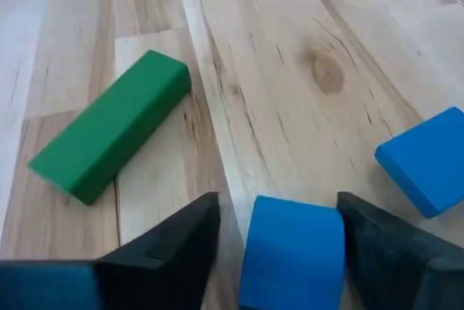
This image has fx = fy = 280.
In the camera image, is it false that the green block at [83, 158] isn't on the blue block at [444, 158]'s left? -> Yes.
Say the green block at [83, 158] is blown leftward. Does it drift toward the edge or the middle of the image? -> The edge.
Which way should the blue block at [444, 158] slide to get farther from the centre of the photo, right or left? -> Right.
